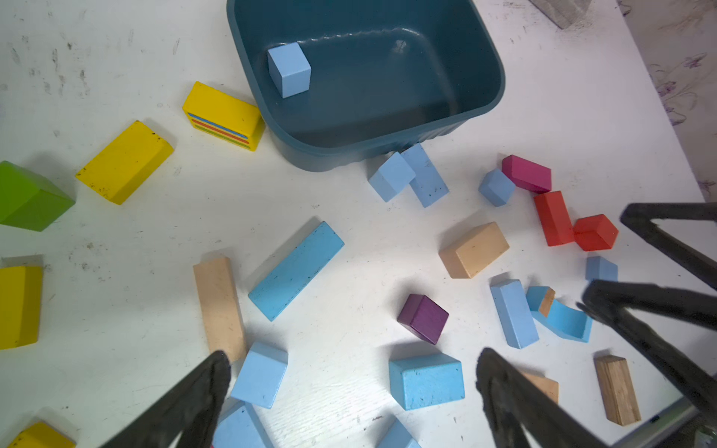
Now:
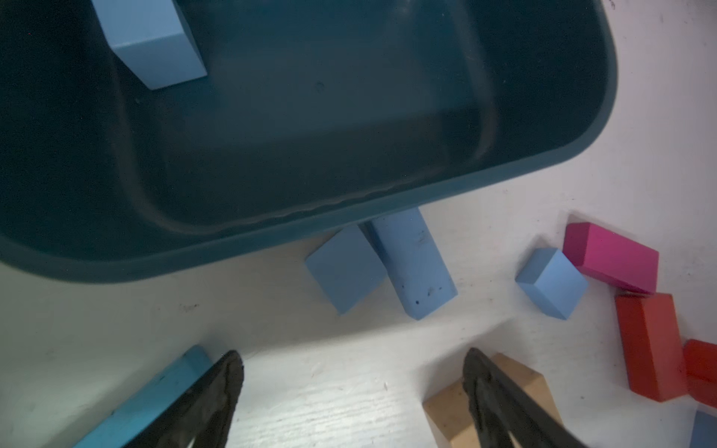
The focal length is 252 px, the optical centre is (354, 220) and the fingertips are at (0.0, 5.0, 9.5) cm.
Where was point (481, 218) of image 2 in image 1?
[455, 157]
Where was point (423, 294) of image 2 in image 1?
[432, 191]
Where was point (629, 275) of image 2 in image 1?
[536, 181]
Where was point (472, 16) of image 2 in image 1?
[437, 53]
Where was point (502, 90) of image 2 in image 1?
[458, 90]
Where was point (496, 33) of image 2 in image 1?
[451, 61]
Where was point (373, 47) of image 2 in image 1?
[387, 70]
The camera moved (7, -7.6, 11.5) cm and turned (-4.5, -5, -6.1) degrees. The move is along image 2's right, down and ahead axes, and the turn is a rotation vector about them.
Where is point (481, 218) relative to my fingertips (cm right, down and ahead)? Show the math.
Match in image 1: (455, 157)
Lens distortion: small, but non-square pixels can throw off triangulation
Depth ≈ 16.5 cm
Right of the camera = (x - centre x) × depth / focal length = (481 - 354) × 16.5 / 252 = 8.3 cm
Down from the camera = (y - centre y) × depth / focal length = (218 - 220) × 16.5 / 252 = -0.1 cm
From the fingertips = (right, down, depth) - fingertips = (8.3, -0.1, 16.5) - (0.0, 5.0, 9.5) = (8.3, -5.1, 7.0) cm
Would the fingertips close on that exact spot? no
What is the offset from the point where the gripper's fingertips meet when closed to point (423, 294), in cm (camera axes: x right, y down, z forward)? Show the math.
Match in image 1: (432, 191)
Lens distortion: small
Corrected for the turn = (432, 191) rotated by (4.5, 5, 6.1) degrees = (462, 180)
Shift in y = 180 - 294 = -114 px
Pixels from centre = 180 - 220 = -40 px
Depth = (focal length × move down - pixels from centre × move ahead) / shift = (252 × (-7.6) - (-40) × 11.5) / (-114) = (-1915.2 - (-460)) / (-114) = -1455.2 / (-114) = 12.8 cm
Right of the camera ≈ 3.5 cm
Down from the camera ≈ 3.5 cm
From the fingertips = (right, down, depth) - fingertips = (3.5, 3.5, 12.8) - (0.0, 5.0, 9.5) = (3.5, -1.5, 3.3) cm
Would the fingertips close on that exact spot? no
